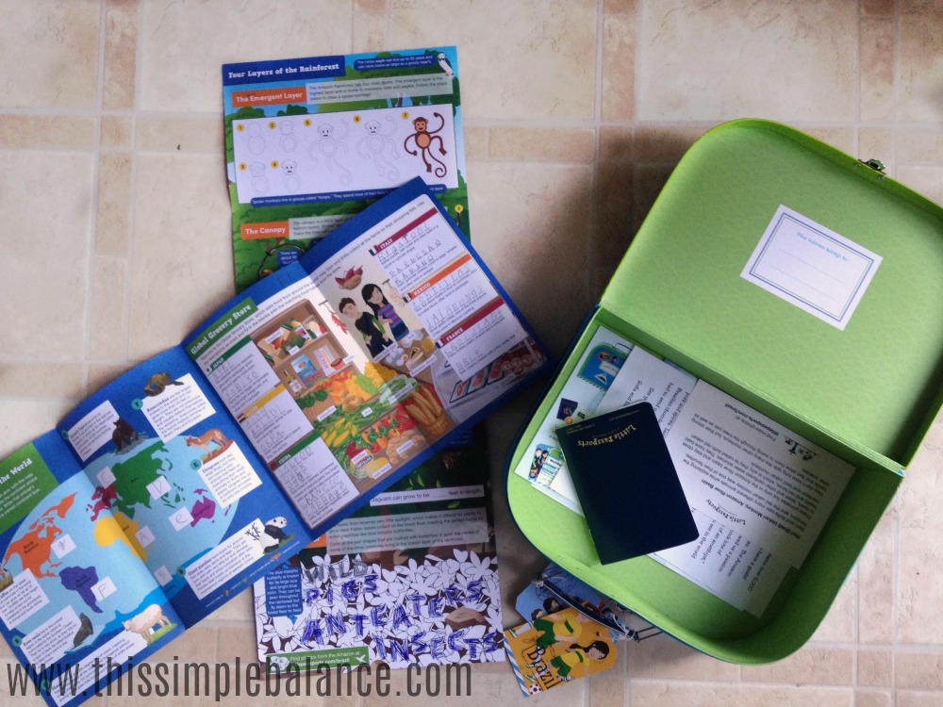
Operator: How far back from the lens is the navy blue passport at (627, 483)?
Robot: 32.6 inches
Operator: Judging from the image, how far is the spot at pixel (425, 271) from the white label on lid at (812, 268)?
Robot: 13.8 inches
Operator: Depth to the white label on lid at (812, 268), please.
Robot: 33.1 inches
